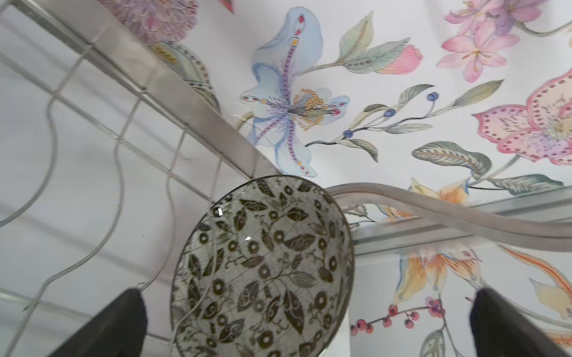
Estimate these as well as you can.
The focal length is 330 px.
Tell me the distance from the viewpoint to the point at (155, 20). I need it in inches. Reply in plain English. The point at (155, 20) is at a depth of 10.6 inches.
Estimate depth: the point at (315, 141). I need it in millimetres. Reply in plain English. The depth of the point at (315, 141) is 408 millimetres.
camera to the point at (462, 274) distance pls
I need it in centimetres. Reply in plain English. Along the camera's viewing axis, the point at (462, 274) is 48.9 centimetres out.
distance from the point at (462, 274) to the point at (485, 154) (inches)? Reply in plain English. Measured point to point, the point at (462, 274) and the point at (485, 154) are 7.2 inches apart.
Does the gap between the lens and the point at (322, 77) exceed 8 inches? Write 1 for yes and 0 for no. 1
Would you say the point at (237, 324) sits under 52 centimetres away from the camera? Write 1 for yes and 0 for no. 1
